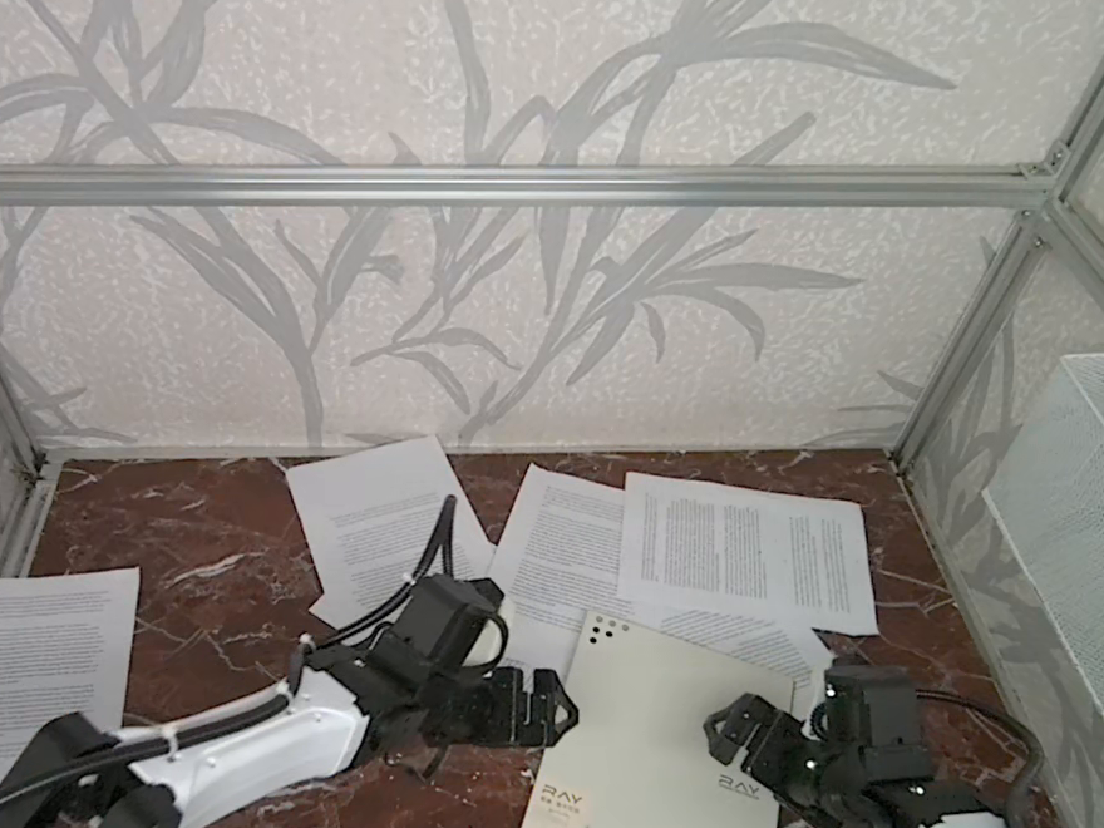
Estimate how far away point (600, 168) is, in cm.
97.3
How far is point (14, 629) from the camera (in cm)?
107.0
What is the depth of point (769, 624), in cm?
107.5
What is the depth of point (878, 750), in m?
0.69
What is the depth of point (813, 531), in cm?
116.3
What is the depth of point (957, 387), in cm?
116.4
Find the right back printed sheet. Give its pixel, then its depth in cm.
(801, 560), 113.8 cm
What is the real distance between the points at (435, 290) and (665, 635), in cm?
48.3
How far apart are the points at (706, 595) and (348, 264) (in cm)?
57.2
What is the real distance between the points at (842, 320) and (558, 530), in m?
0.43
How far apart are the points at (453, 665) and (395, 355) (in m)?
0.55
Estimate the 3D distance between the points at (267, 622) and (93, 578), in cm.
22.4
